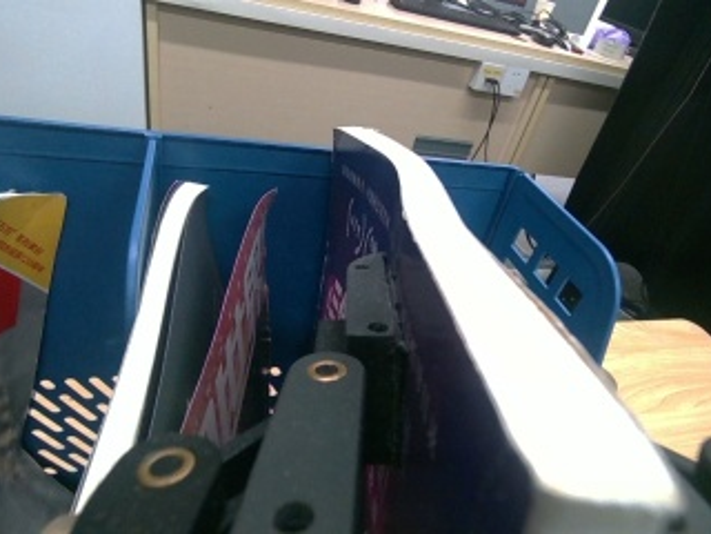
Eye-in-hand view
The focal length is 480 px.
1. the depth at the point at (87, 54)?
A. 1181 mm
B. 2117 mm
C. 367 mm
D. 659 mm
A
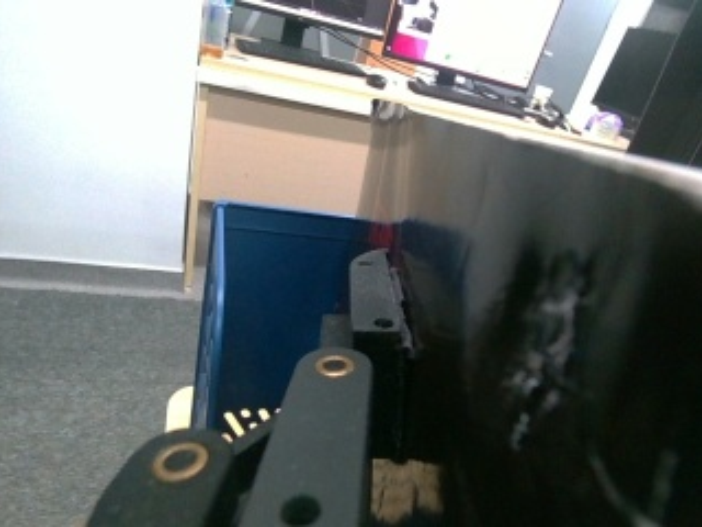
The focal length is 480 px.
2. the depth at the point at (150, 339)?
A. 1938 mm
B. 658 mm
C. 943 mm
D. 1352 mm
D
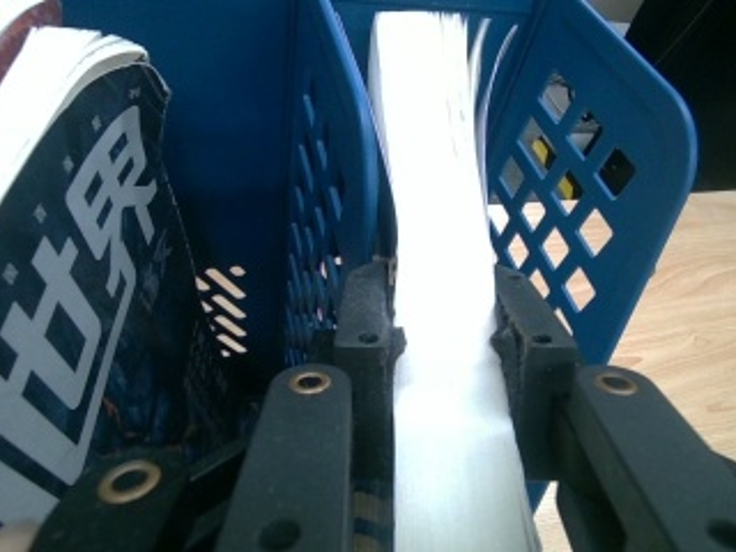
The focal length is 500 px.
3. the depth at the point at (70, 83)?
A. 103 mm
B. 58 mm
A
